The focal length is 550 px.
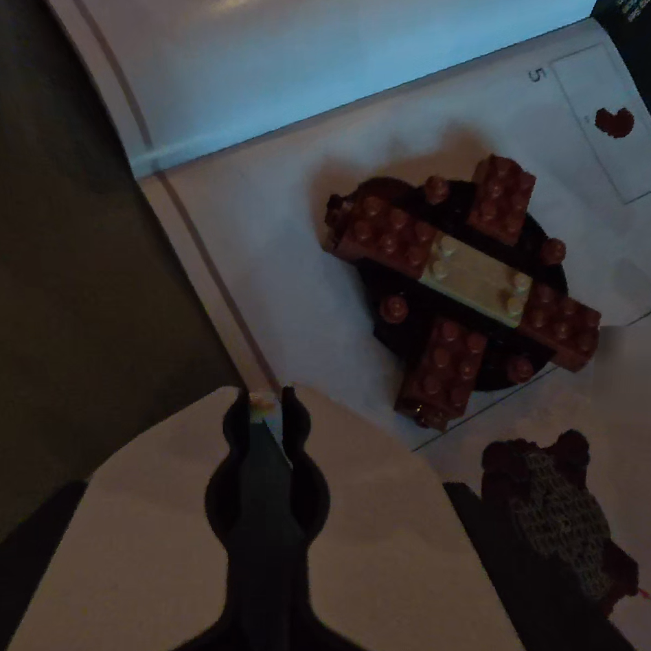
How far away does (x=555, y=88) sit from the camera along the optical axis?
0.705 ft

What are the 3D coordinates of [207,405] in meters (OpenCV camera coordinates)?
(-0.025, 0.017, 0.112)

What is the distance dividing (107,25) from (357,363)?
111mm

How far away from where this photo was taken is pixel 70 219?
148mm

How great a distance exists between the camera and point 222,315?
15.1 centimetres

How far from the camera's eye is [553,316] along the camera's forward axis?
0.171 m

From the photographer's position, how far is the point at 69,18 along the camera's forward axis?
0.157 m

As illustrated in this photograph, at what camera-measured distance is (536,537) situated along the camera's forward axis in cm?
15.6

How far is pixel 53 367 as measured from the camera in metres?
0.133

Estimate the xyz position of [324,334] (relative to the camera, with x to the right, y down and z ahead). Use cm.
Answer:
(-0.1, 0.4, 15.8)

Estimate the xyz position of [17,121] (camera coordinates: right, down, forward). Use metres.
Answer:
(-0.083, -0.052, 0.154)

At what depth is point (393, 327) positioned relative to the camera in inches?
6.27

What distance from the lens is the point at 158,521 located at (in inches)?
3.12
